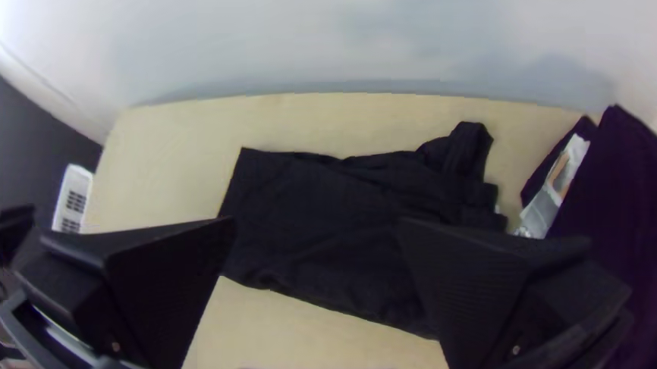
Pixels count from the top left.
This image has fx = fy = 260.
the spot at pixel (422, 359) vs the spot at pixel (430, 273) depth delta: 0.15 metres
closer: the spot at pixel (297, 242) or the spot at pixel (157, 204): the spot at pixel (297, 242)
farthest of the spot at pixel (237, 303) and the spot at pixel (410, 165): the spot at pixel (237, 303)
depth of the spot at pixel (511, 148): 0.27 metres
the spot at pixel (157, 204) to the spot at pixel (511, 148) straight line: 0.57 metres
